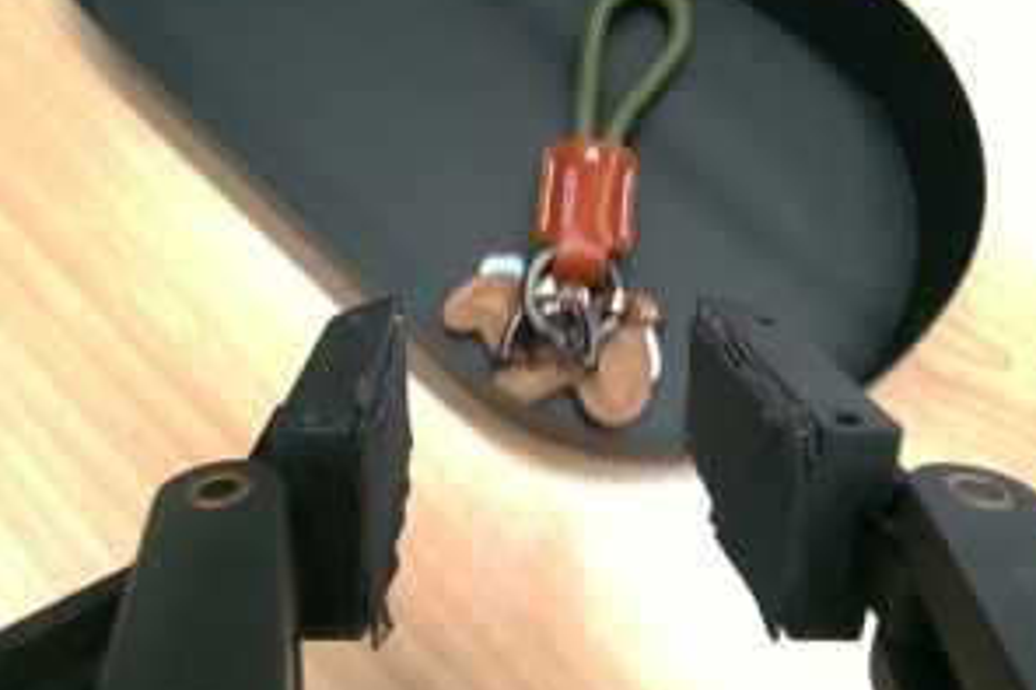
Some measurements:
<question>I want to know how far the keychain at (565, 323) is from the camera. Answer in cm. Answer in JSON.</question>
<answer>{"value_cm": 19.6}</answer>
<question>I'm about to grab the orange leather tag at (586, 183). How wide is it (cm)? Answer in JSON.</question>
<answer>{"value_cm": 2.4}</answer>
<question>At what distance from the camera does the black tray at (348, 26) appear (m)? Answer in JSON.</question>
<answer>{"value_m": 0.241}</answer>
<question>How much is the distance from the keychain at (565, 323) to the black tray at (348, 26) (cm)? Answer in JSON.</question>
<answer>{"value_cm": 12.2}</answer>
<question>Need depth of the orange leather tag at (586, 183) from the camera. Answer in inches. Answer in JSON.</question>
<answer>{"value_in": 8.0}</answer>
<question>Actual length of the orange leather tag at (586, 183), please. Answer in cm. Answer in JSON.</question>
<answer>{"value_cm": 3.9}</answer>
